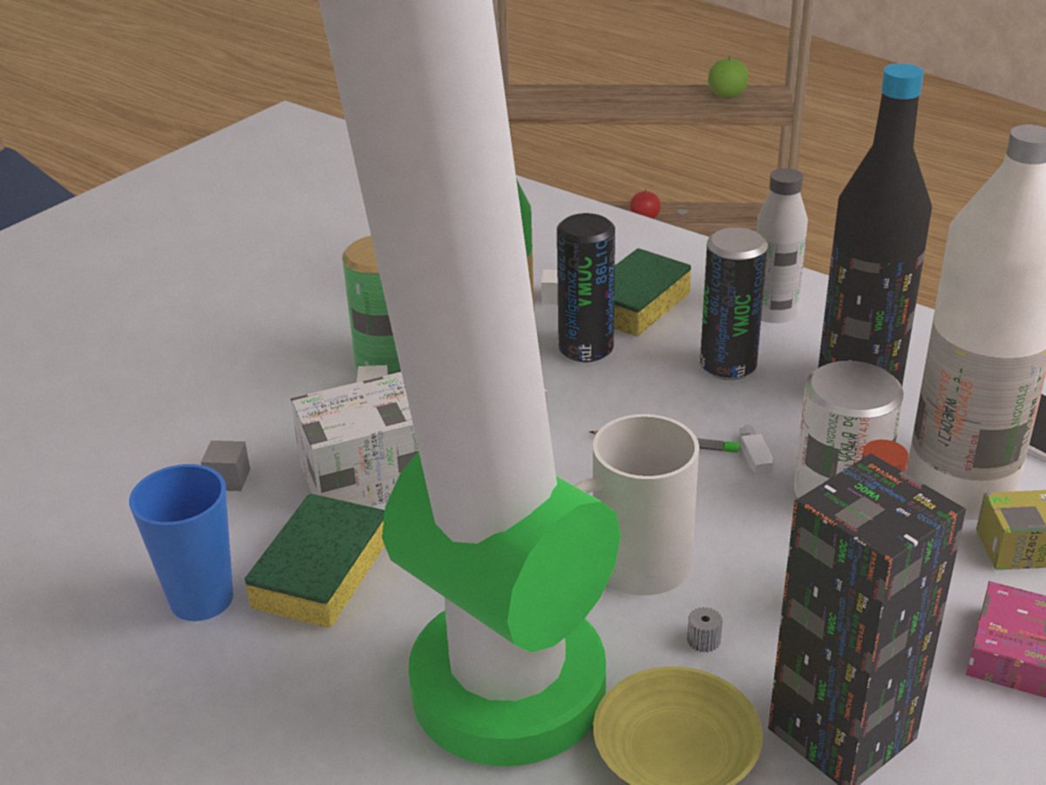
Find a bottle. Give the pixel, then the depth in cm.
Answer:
(879, 239), 108.7 cm

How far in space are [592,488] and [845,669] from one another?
0.767ft

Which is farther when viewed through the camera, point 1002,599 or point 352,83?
point 1002,599

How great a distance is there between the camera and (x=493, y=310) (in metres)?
0.691

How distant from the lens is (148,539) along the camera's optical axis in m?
0.945

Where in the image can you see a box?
(861, 617)

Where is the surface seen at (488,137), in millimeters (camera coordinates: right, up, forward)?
(-16, 121, 636)

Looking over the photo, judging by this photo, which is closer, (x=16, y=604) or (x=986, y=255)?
(x=986, y=255)

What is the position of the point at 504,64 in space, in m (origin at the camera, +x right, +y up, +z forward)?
(-0.038, 0.670, 2.736)

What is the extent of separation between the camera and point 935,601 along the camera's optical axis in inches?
31.62

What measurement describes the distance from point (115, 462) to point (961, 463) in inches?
27.62

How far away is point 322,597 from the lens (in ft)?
3.172

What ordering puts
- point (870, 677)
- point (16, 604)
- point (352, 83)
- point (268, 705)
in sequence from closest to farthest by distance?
point (352, 83)
point (870, 677)
point (268, 705)
point (16, 604)

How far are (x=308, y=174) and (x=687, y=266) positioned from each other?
52.0cm

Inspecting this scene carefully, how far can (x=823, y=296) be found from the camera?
1.346 metres

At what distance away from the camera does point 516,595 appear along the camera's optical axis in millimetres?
781

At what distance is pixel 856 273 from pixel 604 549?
40.8 centimetres

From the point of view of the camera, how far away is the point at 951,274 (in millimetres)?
971

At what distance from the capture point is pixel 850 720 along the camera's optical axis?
2.693 feet
